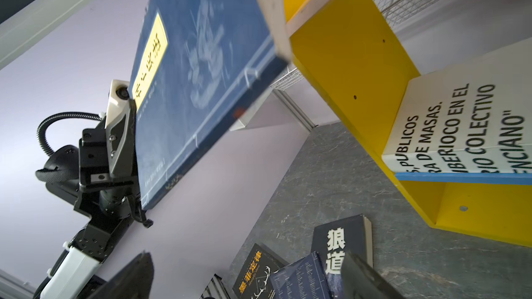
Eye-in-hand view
If arms enter from the left and right edges of the photo and the nearer arm always does the grasp, should the left arm take the white book at column 462, row 119?
[A] yes
[B] no
=> B
If a detector's box slid from the yellow label at column 151, row 60 onto the white book at column 462, row 119 by mistake, did it slide left or right?
[A] left
[B] right
=> B
